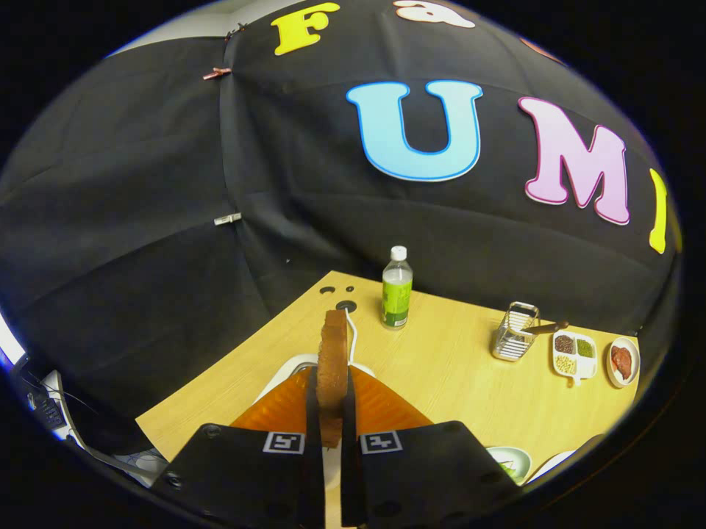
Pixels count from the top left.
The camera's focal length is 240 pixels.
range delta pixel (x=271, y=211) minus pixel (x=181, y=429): 52 cm
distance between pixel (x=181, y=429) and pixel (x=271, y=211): 78 cm
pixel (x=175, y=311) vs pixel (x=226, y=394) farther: pixel (x=175, y=311)
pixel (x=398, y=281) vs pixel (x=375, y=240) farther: pixel (x=375, y=240)
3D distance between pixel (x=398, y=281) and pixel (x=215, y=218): 62 cm
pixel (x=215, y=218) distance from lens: 69 cm
